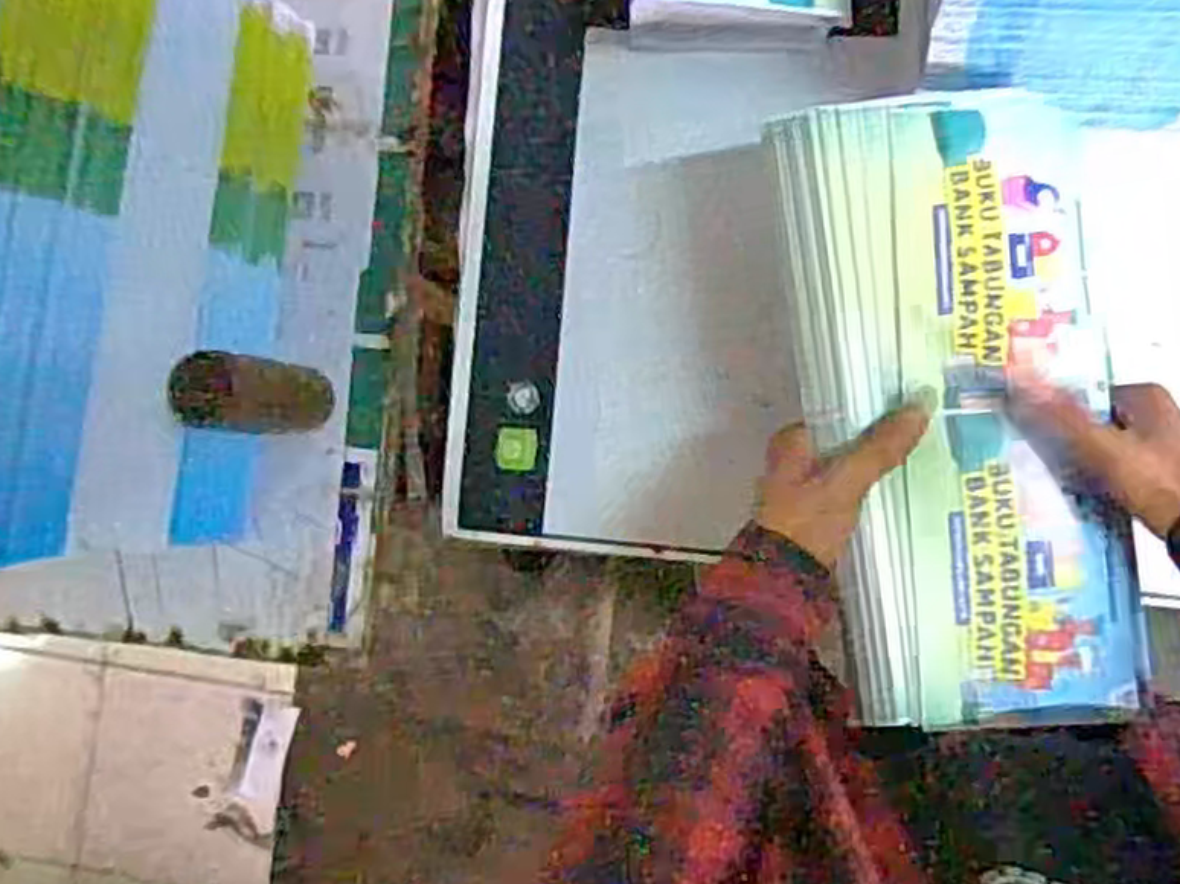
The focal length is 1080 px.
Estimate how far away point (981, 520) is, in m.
0.53
